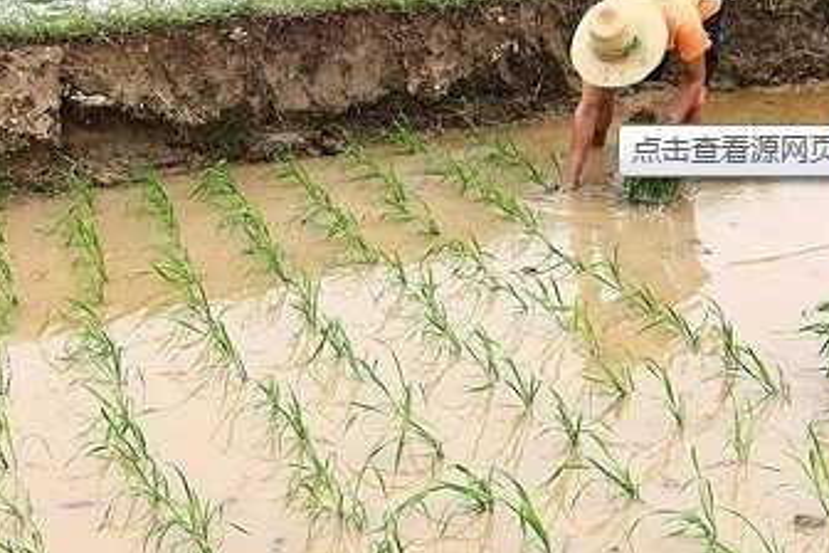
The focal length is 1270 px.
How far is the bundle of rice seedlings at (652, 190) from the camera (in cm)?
519.9
